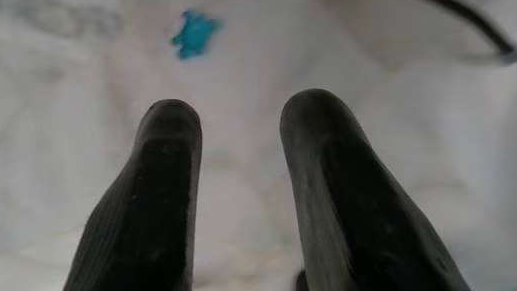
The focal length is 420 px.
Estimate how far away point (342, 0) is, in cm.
80.4
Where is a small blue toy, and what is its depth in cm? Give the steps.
Position in the image: (199, 26)
Endpoints: (182, 58), (204, 13)
Size in the image = sqrt((204 - 182)^2 + (58 - 13)^2) = 50 px
Real size: about 9.8 cm
Distance from the camera = focal length * real size / size in the image = 420 * 9.8 / 50 = 82.3 cm
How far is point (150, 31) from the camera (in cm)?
81.7
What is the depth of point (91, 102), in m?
0.81
